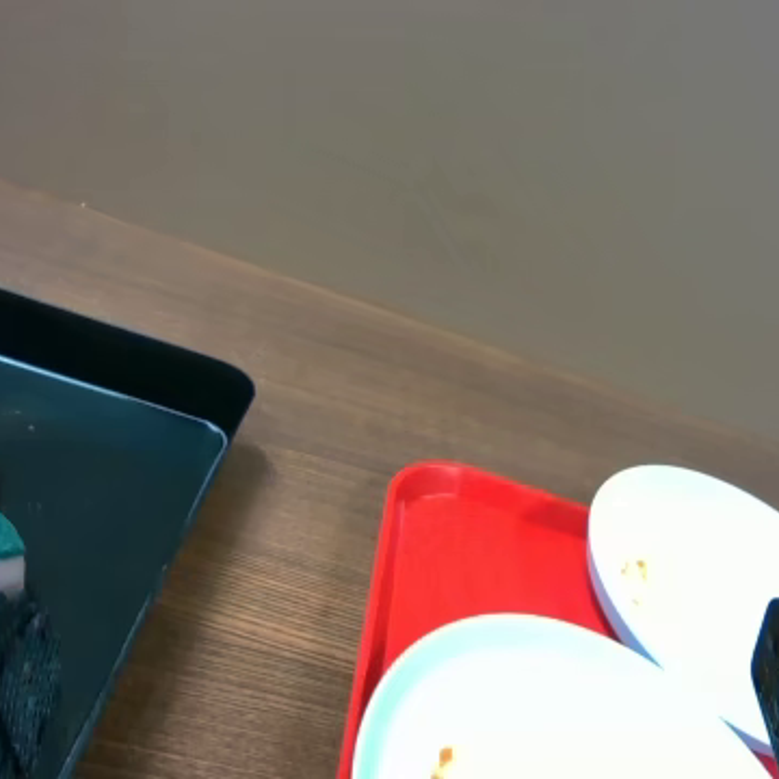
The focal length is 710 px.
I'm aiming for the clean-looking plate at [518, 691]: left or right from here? right
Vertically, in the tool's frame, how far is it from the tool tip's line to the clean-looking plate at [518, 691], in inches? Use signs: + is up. -7
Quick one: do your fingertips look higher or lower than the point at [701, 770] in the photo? higher
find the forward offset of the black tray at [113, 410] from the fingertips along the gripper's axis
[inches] 10
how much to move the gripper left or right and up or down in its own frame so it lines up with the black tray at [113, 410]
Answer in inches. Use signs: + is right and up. [-6, -4]
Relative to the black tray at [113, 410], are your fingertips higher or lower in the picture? lower
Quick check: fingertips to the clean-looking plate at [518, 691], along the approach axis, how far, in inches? 6
